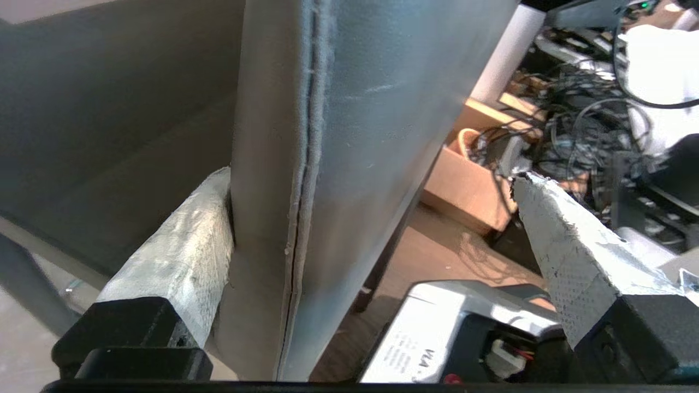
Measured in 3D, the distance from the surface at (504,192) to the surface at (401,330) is 0.510 m.
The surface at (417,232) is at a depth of 1.039 m.
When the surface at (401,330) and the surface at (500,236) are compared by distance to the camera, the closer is the surface at (401,330).
